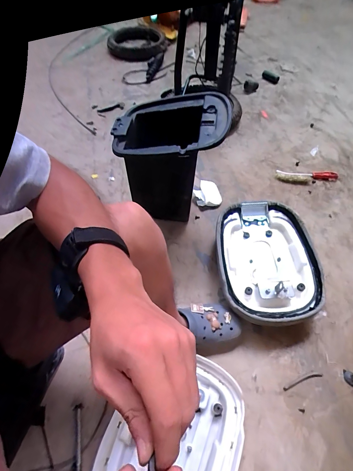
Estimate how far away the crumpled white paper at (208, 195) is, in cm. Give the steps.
Endpoints: (192, 196), (221, 196)
True span ≈ 10.3 cm
Span in pixels = 221 − 192 = 29 px
Focal length ≈ 270 px
Depth = focal length × true span ÷ span in pixels = 270 × 10.3 ÷ 29 = 95.9 cm
